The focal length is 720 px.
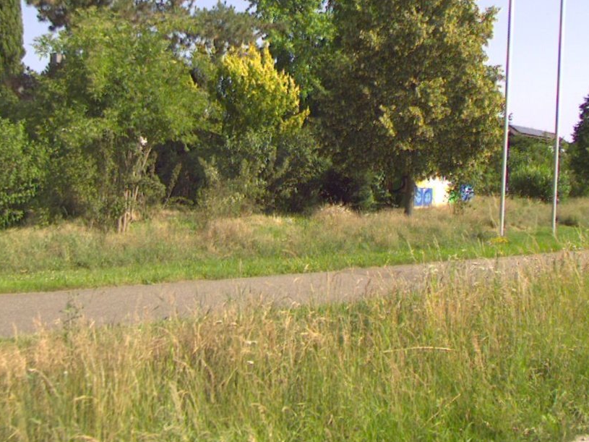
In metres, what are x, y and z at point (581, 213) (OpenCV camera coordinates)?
(9.47, -0.29, 25.57)

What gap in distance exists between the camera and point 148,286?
8.65 metres

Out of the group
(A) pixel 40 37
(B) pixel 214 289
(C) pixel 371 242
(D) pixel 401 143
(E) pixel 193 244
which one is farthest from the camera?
(D) pixel 401 143

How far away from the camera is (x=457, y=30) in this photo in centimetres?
1976

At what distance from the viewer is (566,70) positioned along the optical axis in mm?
21259

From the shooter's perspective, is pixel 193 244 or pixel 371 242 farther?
pixel 371 242

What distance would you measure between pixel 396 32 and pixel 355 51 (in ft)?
4.36

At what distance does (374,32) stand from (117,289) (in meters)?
13.8

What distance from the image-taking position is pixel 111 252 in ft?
34.2

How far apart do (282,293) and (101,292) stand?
6.89 ft

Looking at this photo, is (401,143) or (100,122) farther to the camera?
(401,143)

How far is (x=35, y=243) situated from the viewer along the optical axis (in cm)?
992

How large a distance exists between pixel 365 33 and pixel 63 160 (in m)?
8.99

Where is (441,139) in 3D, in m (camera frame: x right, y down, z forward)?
(3.96, -2.16, 20.24)

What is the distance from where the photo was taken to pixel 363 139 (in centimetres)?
2099

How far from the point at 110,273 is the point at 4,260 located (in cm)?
149

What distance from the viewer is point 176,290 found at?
8348 mm

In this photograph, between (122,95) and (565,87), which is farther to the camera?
(565,87)

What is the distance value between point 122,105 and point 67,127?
48.2 inches

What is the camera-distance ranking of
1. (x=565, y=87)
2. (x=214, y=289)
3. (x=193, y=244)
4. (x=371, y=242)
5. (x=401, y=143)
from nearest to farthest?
(x=214, y=289) → (x=193, y=244) → (x=371, y=242) → (x=401, y=143) → (x=565, y=87)

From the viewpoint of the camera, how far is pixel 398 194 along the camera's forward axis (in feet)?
109

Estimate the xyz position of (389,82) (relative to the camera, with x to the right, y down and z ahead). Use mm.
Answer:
(2801, -3990, 21946)

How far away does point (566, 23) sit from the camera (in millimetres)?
21214
